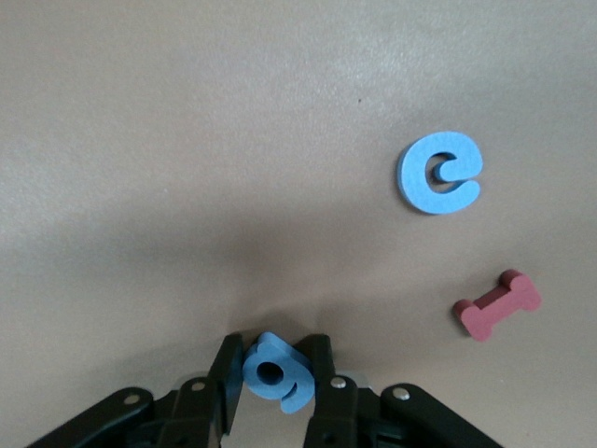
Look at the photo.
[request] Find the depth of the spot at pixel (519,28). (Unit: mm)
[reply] 136 mm
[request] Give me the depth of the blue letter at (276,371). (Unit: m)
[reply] 0.153 m
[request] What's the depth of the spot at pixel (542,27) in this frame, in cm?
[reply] 13.6 cm
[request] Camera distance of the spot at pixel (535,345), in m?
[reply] 0.159 m
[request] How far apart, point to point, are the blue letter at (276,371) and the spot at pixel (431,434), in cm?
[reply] 7.6 cm
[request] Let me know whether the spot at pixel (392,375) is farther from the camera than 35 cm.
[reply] No
